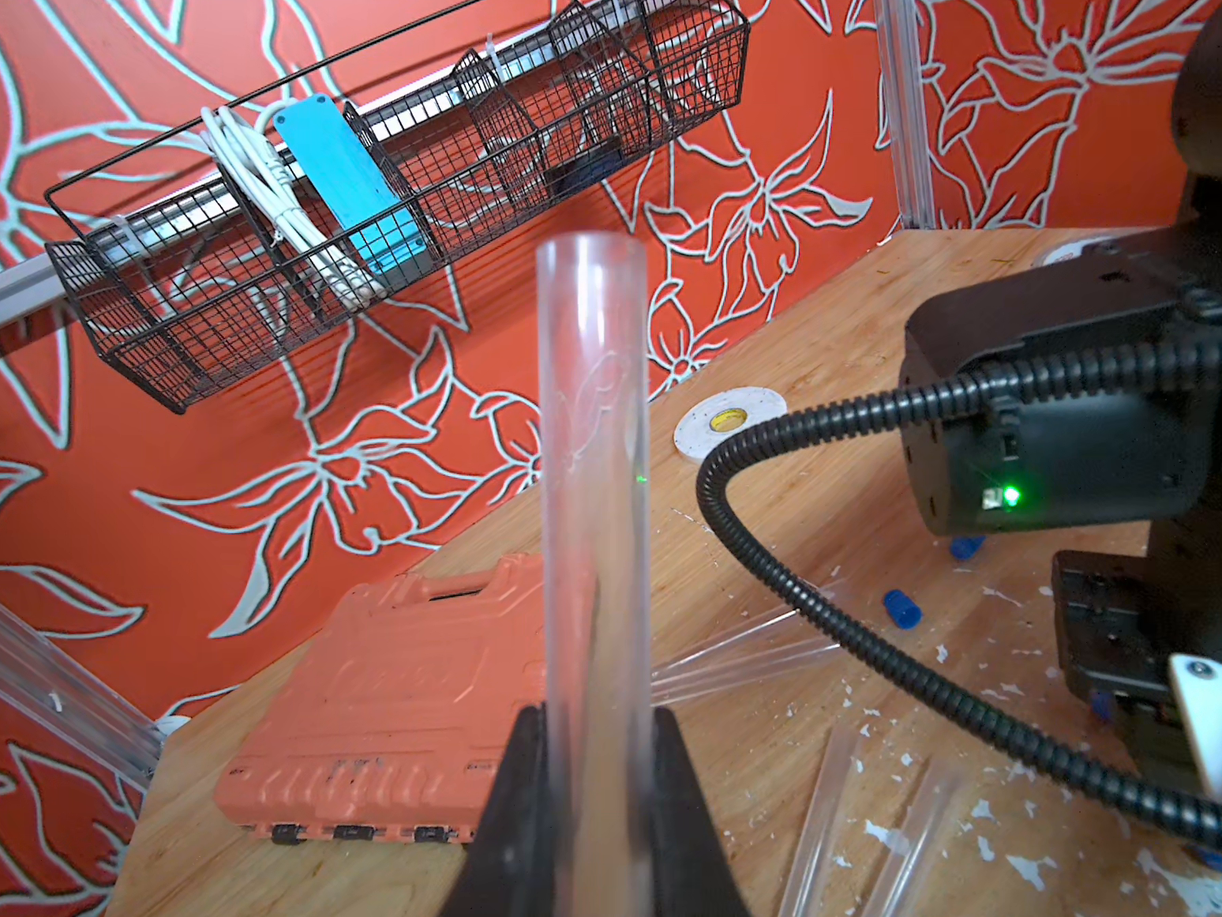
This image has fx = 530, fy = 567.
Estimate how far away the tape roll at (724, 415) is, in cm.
56.8
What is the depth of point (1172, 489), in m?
0.12
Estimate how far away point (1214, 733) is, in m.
0.15
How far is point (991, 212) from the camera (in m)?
0.77
